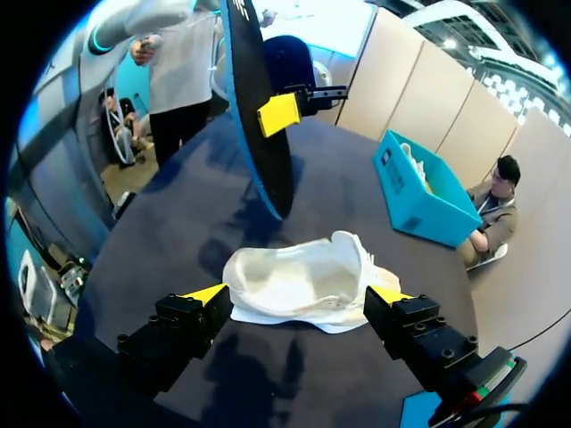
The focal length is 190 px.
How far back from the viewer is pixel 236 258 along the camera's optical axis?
0.183 m

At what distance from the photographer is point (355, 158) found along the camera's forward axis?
63.5 cm

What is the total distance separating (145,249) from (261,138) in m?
0.317

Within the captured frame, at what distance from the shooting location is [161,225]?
30.4 centimetres

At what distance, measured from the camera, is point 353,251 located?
18.4 centimetres

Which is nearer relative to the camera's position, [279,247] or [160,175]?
[279,247]

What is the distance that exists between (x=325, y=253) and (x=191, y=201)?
30.3 centimetres

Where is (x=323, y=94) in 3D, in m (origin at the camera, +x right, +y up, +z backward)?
(0.027, 0.135, -0.169)

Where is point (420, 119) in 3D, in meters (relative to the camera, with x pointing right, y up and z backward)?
(1.438, 1.180, -1.630)

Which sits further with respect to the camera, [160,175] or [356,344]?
[160,175]

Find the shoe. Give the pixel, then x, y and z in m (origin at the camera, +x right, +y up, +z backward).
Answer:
[299, 281], at (0.002, -0.088, -0.258)

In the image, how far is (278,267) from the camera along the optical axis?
0.246m

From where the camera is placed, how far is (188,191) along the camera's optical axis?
1.225 ft

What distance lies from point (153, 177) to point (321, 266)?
456mm

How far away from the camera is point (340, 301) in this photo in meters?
0.196

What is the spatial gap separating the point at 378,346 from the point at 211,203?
430mm

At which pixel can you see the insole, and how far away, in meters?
(254, 117), 0.109 meters

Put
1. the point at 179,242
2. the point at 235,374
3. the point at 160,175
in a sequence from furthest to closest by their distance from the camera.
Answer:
the point at 160,175, the point at 179,242, the point at 235,374

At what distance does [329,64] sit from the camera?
129.5 centimetres
